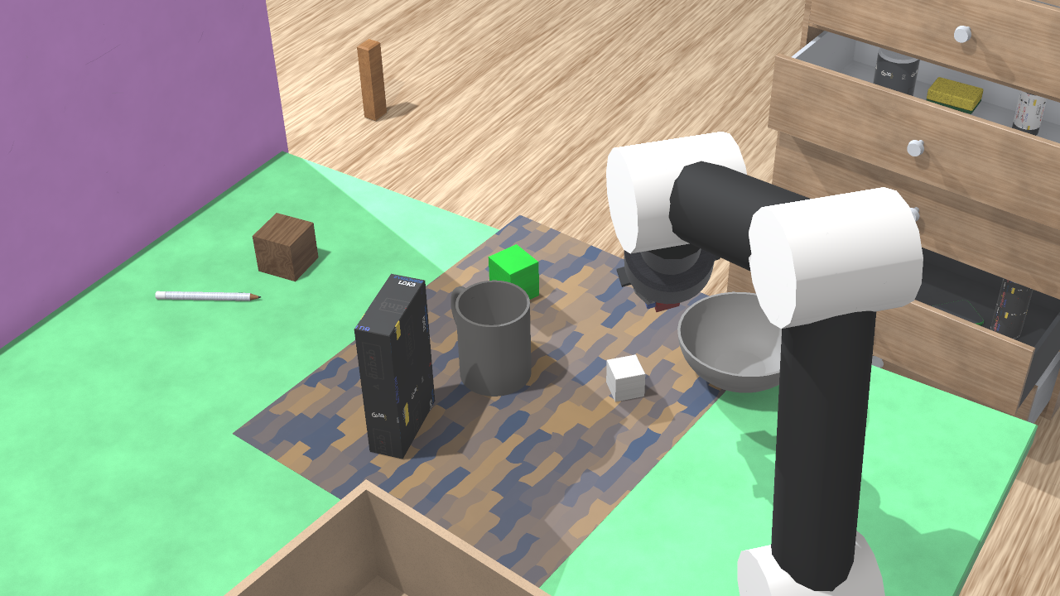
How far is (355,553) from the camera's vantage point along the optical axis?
4.009 feet

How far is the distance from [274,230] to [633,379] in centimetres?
48.7

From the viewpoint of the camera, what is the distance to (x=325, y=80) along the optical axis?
11.675ft

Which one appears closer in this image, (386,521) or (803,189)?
(386,521)

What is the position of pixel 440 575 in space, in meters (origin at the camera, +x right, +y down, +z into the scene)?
(-0.079, 0.246, 1.187)

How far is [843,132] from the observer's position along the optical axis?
2.313 m

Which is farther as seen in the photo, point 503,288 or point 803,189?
point 803,189

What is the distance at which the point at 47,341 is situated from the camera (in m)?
1.548

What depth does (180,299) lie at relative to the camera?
160.1cm

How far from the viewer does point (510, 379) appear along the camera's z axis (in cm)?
145.3

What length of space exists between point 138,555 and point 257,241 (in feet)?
1.483

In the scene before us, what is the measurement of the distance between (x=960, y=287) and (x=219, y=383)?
1.577 metres

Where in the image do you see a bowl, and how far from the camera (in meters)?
(731, 343), 1.517 meters

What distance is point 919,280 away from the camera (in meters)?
0.848

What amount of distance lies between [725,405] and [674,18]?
2534 millimetres

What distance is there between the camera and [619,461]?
138.3 cm

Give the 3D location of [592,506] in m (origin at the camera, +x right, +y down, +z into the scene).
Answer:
(0.062, 0.207, 1.335)

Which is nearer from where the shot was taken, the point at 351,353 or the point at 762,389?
the point at 762,389

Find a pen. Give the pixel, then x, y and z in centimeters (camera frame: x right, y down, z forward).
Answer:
(205, 295), at (-38.6, -0.2, 159.7)
